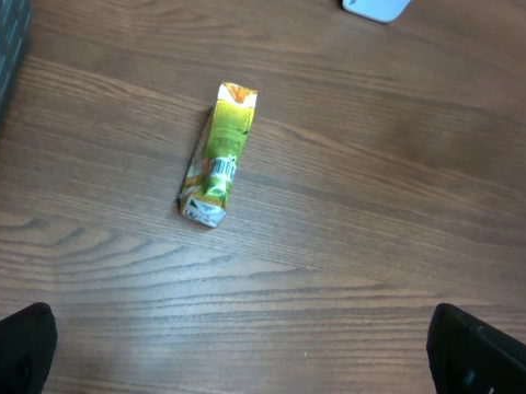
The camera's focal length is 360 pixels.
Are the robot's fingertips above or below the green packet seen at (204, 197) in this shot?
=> below
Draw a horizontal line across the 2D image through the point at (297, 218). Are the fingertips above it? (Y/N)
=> N
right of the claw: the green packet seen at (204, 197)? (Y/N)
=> N
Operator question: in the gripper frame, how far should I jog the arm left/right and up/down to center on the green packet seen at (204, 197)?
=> left: 1.1 inches / down: 2.5 inches
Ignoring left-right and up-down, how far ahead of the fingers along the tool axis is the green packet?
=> 8.1 inches
